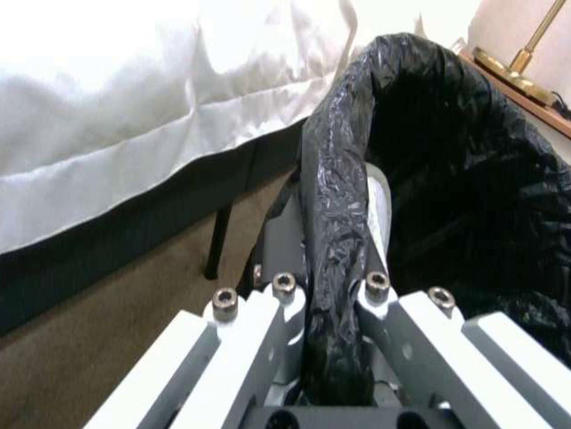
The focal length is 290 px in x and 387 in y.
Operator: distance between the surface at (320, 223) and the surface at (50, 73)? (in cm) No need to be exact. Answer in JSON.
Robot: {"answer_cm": 13}
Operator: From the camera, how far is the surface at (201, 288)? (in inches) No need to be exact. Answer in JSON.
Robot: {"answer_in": 23}
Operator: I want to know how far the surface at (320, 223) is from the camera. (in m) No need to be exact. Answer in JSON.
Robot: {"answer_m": 0.10}
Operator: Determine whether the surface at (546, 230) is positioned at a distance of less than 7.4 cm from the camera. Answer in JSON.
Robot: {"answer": false}
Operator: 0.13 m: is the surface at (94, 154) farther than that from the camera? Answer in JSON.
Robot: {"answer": true}
